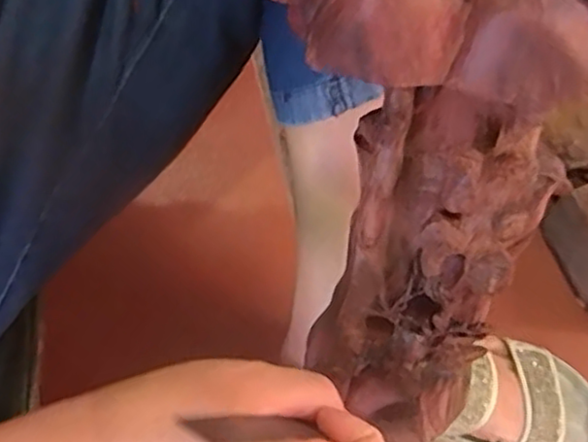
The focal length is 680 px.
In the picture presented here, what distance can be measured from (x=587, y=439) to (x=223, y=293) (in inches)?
11.36

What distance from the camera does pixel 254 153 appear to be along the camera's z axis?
607 mm

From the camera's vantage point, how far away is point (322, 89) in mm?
368

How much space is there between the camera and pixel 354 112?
37.1 cm

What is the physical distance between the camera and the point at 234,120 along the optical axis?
2.017 ft

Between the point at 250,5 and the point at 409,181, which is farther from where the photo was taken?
the point at 250,5

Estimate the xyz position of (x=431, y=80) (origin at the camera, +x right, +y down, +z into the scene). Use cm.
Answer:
(4.8, -4.9, 24.3)

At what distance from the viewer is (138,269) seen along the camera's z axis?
0.55 metres

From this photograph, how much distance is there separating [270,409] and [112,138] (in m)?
0.18

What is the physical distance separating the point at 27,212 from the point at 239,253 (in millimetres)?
240

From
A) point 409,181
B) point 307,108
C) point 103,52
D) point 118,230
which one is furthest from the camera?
point 118,230

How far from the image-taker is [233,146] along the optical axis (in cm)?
60.9

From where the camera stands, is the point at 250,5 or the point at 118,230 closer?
the point at 250,5

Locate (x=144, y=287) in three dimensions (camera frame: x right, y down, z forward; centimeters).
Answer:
(-12.0, 5.3, 53.7)

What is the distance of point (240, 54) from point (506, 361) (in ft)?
0.94

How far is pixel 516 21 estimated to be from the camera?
226 millimetres

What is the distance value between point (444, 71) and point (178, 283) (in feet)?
1.15

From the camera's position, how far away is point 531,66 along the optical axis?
0.757 ft

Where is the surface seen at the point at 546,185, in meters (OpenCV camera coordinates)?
(0.094, -0.013, 0.259)

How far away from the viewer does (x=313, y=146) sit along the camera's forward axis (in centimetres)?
39.8

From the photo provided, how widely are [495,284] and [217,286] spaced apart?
1.016 feet

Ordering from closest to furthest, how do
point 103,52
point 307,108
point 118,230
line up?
1. point 103,52
2. point 307,108
3. point 118,230
